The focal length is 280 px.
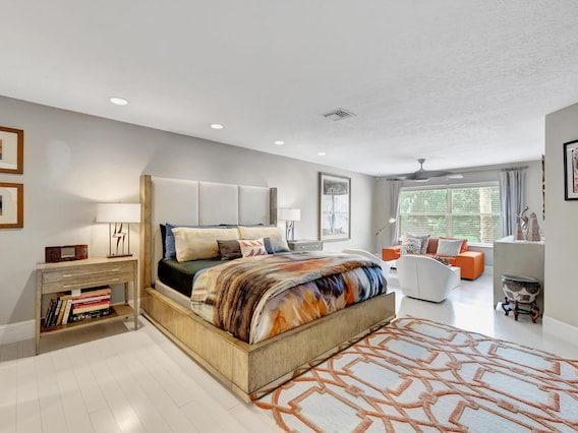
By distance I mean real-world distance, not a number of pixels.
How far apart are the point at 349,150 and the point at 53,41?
400 cm

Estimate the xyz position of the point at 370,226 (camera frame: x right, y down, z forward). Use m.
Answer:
(2.25, 0.27, 7.72)

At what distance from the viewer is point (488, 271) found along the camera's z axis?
242 inches

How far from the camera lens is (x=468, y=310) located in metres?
3.82

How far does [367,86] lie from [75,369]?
136 inches

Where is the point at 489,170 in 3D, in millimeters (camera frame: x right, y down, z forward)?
(4365, -1006, 6131)

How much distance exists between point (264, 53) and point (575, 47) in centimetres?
209

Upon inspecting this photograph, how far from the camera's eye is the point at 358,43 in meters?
1.84

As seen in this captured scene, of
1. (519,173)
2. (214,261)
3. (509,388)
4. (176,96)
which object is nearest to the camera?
(509,388)

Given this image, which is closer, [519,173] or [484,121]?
[484,121]

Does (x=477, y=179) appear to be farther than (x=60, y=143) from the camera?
Yes

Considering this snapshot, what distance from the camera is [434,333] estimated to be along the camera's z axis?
3.02 metres

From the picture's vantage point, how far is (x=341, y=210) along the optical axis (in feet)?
22.0

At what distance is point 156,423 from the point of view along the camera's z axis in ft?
5.63

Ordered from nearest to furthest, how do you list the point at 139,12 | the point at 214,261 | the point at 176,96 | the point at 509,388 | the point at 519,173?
1. the point at 139,12
2. the point at 509,388
3. the point at 176,96
4. the point at 214,261
5. the point at 519,173

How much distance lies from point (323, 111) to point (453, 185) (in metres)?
5.01

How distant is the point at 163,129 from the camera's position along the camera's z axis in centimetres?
372

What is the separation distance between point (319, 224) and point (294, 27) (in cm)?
467

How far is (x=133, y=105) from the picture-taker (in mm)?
2886

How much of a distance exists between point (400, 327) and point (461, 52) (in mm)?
2693

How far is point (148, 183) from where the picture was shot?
136 inches

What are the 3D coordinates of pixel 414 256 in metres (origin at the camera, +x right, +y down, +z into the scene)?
(1.82, 0.58, 4.07)

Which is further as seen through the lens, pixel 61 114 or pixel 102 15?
pixel 61 114
